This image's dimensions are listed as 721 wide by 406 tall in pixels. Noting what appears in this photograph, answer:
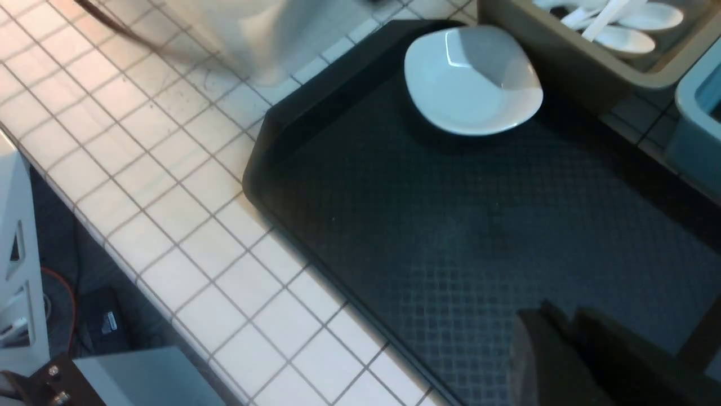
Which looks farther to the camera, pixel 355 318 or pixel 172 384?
pixel 172 384

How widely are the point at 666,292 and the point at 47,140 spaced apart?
23.45 inches

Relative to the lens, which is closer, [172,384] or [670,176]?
[670,176]

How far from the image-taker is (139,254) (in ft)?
1.495

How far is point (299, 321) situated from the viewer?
0.431m

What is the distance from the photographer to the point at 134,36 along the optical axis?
0.565m

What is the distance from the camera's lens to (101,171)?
49.1 centimetres

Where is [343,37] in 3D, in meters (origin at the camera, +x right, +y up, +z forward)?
(-0.030, 0.192, 0.563)

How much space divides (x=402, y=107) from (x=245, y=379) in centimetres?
30.1

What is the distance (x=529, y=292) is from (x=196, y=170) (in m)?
0.328

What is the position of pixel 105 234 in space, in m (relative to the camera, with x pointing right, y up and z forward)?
(-0.240, -0.020, 0.464)

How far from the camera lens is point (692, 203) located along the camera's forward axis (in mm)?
482

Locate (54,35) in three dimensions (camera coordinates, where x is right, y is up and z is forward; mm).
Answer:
(-348, 194, 563)

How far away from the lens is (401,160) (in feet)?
1.643

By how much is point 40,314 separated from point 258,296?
0.319 meters

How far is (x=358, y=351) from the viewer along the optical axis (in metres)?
0.422

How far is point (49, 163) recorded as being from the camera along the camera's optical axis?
1.620ft

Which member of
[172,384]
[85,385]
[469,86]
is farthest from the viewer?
[172,384]

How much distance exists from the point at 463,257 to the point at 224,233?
217 mm

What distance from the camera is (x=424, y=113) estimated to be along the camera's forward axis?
495 millimetres

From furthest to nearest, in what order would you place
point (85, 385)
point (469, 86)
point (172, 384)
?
point (172, 384) → point (469, 86) → point (85, 385)

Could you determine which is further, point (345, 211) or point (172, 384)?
point (172, 384)

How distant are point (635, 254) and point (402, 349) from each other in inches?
9.10
